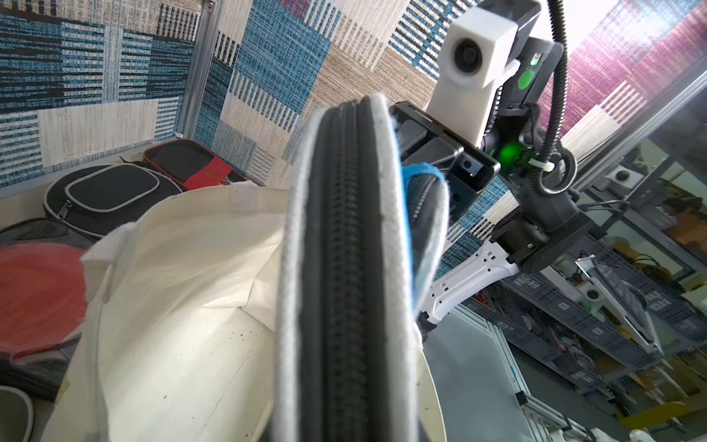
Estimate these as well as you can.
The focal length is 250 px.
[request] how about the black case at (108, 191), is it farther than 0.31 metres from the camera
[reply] Yes
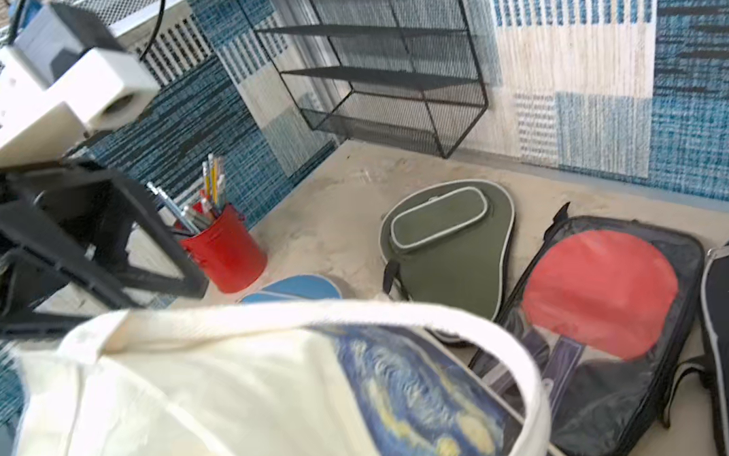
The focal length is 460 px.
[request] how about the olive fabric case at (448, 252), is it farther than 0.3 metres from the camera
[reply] Yes
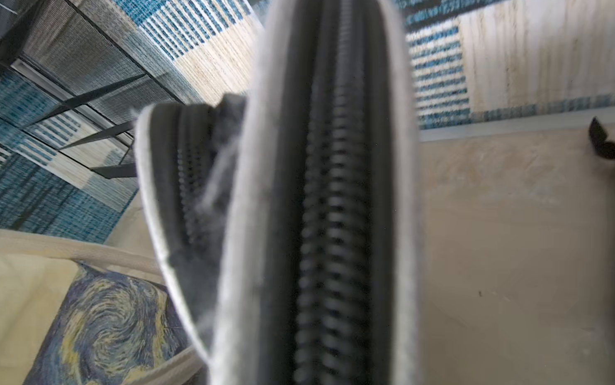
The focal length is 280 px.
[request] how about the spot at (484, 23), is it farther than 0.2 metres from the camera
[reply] Yes
